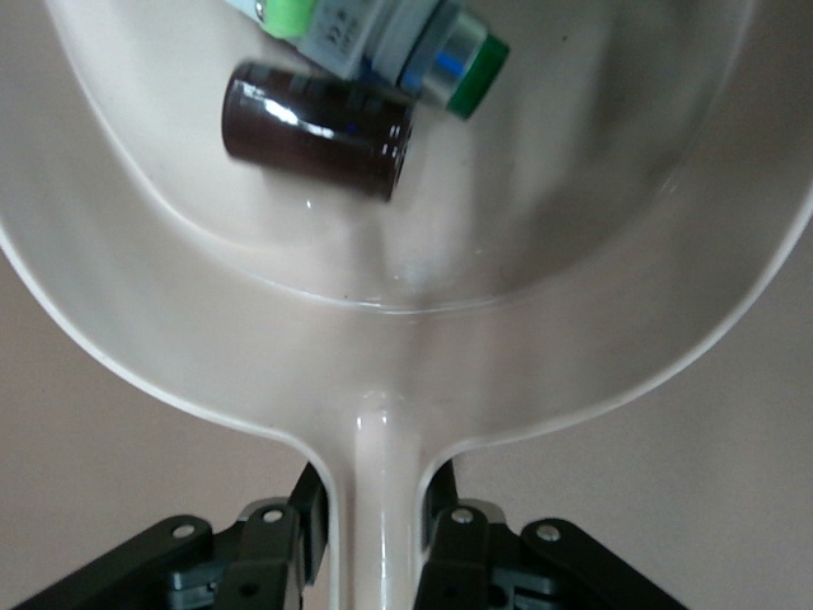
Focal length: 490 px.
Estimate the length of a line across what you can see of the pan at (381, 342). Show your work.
Physical span ≈ 18.7 cm
Edge pixels: (41, 304), (751, 304)
Span in pixels = 751 − 41 = 710 px
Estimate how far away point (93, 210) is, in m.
0.155
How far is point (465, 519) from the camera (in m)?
0.116
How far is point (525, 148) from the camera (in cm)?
17.1
